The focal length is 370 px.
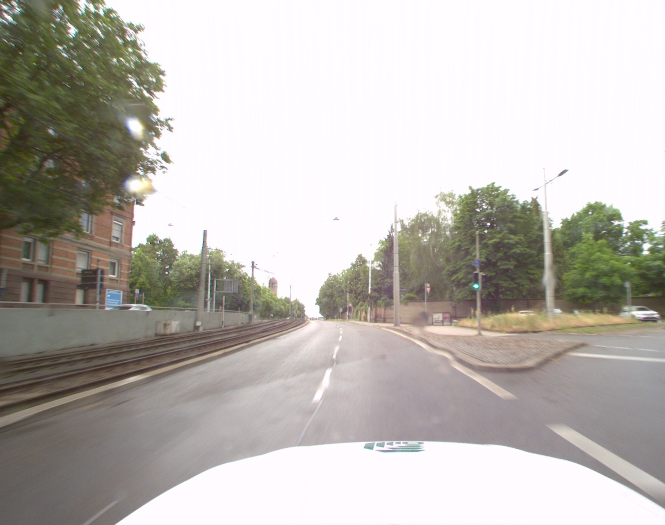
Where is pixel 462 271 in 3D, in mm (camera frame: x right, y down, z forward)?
(13804, 833, 37116)

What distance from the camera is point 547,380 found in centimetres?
624

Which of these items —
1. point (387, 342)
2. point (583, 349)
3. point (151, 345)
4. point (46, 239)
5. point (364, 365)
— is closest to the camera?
point (364, 365)

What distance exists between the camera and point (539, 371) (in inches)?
277

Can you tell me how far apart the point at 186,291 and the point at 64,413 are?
6707cm

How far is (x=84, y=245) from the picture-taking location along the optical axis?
35889 millimetres

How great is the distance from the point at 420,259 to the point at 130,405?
4008cm

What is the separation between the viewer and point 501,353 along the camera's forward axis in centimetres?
876

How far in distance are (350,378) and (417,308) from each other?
125ft

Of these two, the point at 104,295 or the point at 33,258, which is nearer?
the point at 33,258

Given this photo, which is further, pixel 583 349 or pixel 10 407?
pixel 583 349

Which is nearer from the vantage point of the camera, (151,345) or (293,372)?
(293,372)

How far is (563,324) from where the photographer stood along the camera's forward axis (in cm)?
1854

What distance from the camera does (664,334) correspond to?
482 inches

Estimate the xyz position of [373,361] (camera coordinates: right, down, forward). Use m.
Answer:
(1.14, 2.58, 9.49)

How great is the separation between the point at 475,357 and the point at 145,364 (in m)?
10.2

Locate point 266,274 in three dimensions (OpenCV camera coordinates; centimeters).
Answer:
(-757, 162, 4731)

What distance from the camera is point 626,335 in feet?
41.4

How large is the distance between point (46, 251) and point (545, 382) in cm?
3699

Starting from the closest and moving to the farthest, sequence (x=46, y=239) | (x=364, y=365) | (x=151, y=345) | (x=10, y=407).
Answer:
(x=10, y=407) < (x=364, y=365) < (x=151, y=345) < (x=46, y=239)

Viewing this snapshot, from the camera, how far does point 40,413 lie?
5688 mm

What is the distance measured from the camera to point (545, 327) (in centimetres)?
1579

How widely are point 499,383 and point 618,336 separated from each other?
387 inches
